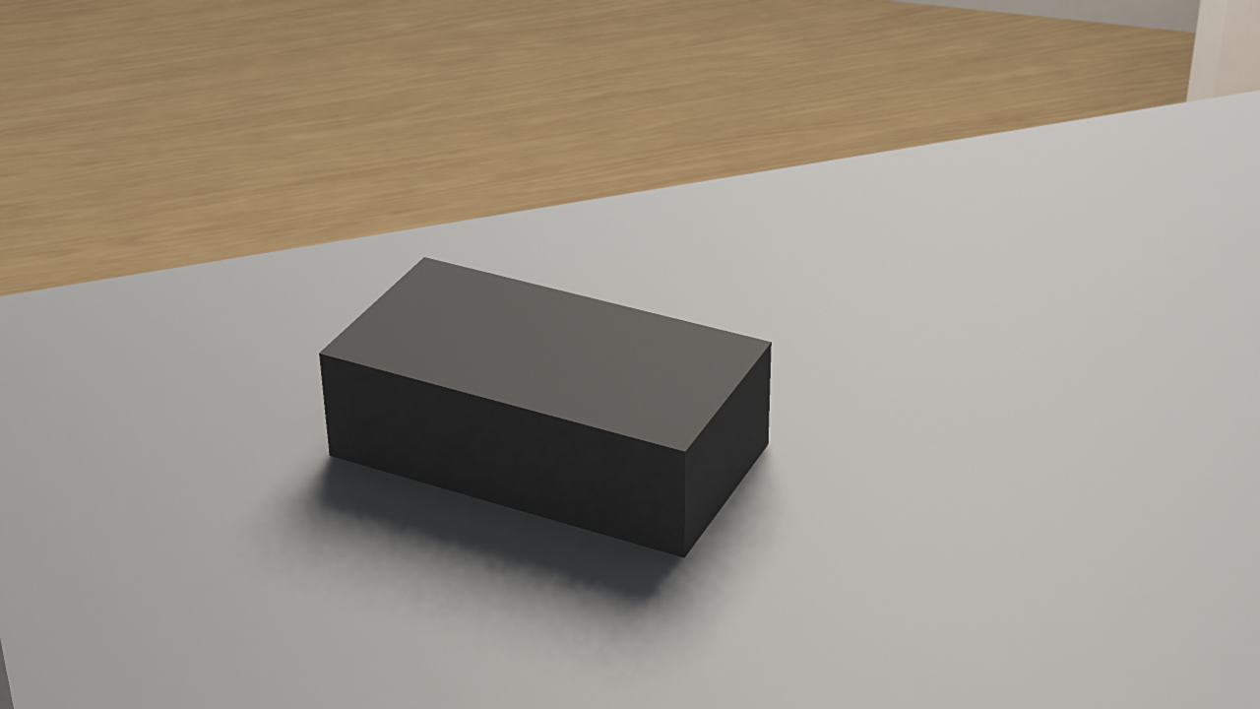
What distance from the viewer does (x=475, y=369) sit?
0.390 metres

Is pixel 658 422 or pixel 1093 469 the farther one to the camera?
pixel 1093 469

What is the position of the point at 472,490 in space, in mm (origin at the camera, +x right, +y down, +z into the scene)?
(-28, 24, 395)

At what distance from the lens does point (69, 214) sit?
240.3 cm

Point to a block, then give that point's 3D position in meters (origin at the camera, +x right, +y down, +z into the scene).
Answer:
[549, 403], at (-0.014, 0.008, 0.381)

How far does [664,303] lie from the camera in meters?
0.451

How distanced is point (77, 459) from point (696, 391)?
116 mm

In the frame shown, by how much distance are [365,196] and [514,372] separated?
81.36 inches

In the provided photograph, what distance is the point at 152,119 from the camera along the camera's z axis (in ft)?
8.500

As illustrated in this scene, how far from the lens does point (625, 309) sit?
40.6 cm

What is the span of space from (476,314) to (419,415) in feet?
0.080

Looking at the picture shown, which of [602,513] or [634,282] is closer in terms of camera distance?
[602,513]

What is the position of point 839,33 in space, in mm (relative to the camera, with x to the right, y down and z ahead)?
(261, -399, 2772)

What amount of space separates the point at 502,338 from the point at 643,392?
3.1 centimetres

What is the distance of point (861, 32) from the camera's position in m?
2.776

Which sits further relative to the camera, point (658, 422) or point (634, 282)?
point (634, 282)

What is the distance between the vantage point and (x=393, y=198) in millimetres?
2426

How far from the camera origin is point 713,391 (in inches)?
15.10
